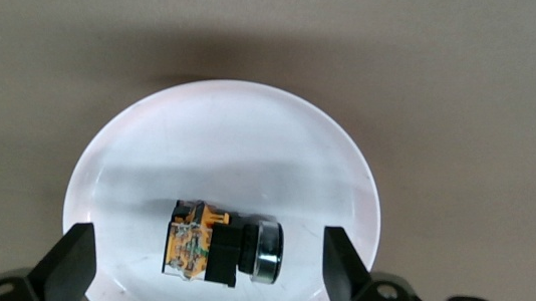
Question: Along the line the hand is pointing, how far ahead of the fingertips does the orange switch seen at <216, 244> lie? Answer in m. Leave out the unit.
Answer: 0.048

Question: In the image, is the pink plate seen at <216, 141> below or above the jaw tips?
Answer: Above

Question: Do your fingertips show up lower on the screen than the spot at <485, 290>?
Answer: No

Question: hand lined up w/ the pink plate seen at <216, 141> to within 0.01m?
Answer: No

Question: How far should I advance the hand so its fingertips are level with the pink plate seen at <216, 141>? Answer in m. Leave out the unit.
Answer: 0.071

